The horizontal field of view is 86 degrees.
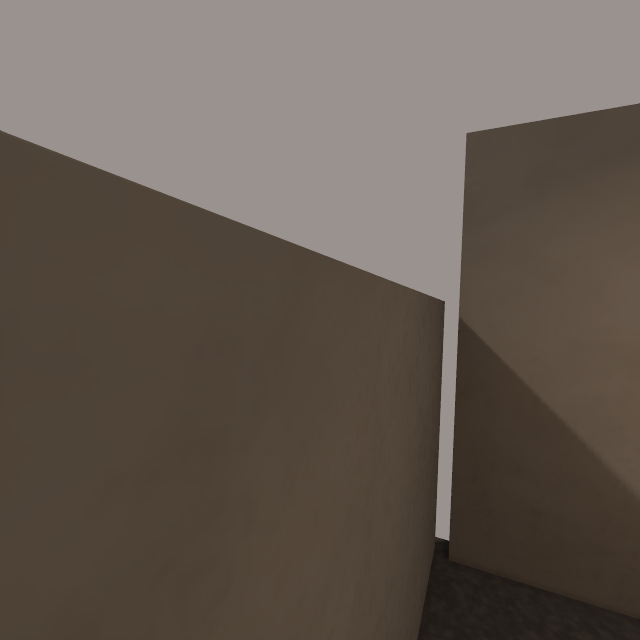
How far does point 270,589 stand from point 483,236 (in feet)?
6.830

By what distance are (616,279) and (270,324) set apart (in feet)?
6.954

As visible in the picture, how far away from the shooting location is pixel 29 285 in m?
0.168

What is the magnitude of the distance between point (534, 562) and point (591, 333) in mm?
1317

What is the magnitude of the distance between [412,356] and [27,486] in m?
1.107

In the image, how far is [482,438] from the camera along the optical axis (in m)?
2.041

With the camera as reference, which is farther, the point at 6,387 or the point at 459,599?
the point at 459,599

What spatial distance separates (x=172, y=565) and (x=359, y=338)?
45.0 centimetres

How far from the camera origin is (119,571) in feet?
0.713

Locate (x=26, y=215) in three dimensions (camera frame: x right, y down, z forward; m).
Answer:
(-0.141, -0.050, 0.166)

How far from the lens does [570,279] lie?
185.0 centimetres

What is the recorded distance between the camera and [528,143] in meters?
1.922

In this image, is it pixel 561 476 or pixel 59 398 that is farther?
pixel 561 476

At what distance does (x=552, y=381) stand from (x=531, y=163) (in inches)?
47.68

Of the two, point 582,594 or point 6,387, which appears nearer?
point 6,387

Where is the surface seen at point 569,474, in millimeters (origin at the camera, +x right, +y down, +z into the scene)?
(1349, 835, 1865)

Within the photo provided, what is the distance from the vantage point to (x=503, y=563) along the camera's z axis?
2004 mm

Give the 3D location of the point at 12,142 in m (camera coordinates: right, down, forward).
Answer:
(-0.142, -0.082, 0.160)

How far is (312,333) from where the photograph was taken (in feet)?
1.501

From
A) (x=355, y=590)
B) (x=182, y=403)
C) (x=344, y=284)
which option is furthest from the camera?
(x=355, y=590)

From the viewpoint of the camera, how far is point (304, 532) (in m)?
0.460

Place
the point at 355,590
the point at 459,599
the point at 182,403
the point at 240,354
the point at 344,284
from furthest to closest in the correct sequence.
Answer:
the point at 459,599 > the point at 355,590 > the point at 344,284 > the point at 240,354 > the point at 182,403

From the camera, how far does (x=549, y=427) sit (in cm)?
190.0
